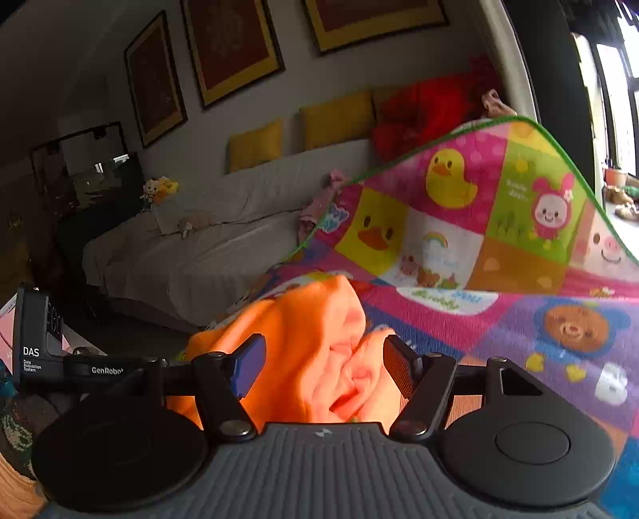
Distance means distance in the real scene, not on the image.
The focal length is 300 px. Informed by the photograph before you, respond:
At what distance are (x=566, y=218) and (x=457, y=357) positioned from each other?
1.359 feet

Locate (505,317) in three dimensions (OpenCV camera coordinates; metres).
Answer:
(0.210, 0.054, 0.294)

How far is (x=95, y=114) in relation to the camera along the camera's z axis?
2.020 metres

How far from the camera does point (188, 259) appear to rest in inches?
49.46

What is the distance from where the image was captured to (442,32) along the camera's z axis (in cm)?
96.3

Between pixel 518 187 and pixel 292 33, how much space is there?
151.1 cm

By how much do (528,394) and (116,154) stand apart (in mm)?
3240

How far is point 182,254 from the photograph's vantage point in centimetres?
133.2

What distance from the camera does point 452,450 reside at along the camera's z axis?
4.6 cm

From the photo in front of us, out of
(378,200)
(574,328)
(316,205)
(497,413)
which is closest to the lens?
(497,413)

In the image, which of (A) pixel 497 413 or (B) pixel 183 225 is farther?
(B) pixel 183 225

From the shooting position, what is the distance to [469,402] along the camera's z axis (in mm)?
208

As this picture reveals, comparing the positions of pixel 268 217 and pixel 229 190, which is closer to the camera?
pixel 268 217

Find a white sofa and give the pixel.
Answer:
[208, 248]

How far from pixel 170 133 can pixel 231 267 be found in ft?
5.534

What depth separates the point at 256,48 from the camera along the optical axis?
1.380 metres

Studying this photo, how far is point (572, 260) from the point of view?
431 millimetres

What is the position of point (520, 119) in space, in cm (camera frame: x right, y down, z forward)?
(36.7, -28.0, 41.0)
